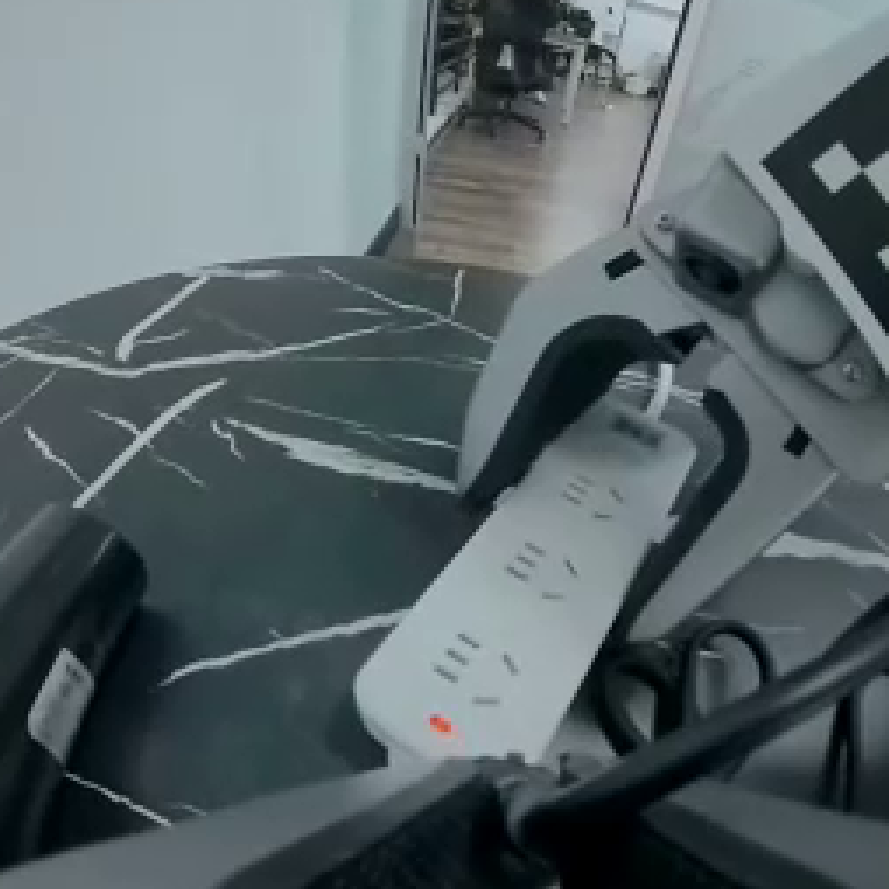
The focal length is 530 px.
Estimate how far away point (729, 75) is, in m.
1.519
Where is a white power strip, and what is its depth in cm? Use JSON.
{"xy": [481, 673], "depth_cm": 14.6}
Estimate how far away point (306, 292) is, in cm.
31.2
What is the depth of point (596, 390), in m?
0.200
